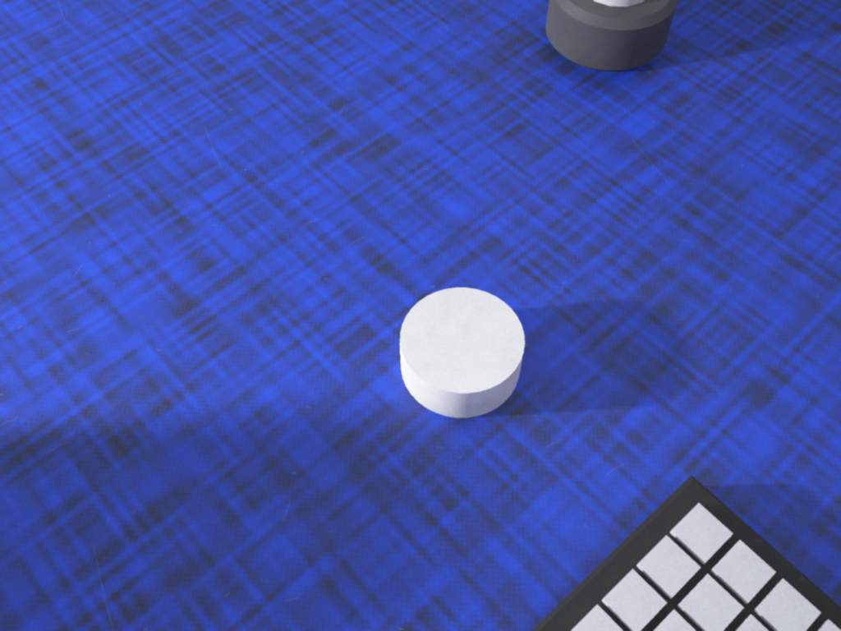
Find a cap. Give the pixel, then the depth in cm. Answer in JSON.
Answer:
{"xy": [461, 352], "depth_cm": 35.1}

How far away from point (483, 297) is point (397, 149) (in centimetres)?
12.0

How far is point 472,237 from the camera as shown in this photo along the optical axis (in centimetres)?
41.3

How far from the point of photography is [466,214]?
42.1 centimetres

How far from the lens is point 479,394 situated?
1.124 feet

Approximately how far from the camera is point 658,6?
45.7 cm

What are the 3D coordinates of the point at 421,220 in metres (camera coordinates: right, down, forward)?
(0.001, -0.047, 0.419)

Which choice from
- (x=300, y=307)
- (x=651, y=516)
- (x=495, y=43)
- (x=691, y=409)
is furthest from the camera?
(x=495, y=43)

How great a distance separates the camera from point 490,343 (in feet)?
1.16

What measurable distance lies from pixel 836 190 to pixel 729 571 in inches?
8.82

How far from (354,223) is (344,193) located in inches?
0.83

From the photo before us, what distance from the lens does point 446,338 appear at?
354mm

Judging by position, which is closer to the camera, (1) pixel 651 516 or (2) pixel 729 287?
(1) pixel 651 516

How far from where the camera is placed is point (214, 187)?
43.2 cm

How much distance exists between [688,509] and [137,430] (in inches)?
8.88

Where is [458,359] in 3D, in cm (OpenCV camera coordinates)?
(1.6, 1.8, 34.9)

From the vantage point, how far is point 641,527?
31.8 centimetres

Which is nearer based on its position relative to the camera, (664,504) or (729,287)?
(664,504)
